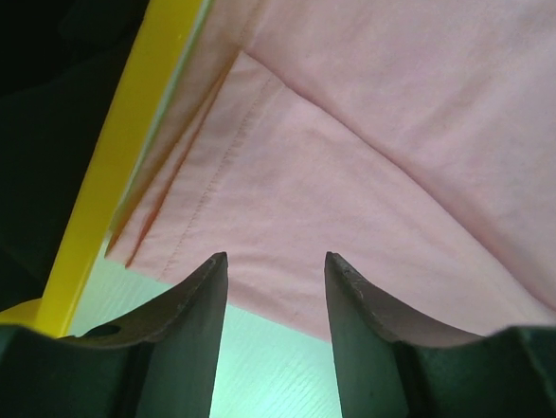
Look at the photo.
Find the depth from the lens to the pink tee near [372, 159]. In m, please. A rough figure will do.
0.19
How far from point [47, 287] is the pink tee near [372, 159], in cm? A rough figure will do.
16
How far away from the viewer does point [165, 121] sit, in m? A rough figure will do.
0.17
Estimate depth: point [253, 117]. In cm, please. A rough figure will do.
18
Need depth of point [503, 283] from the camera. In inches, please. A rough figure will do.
9
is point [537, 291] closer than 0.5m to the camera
yes
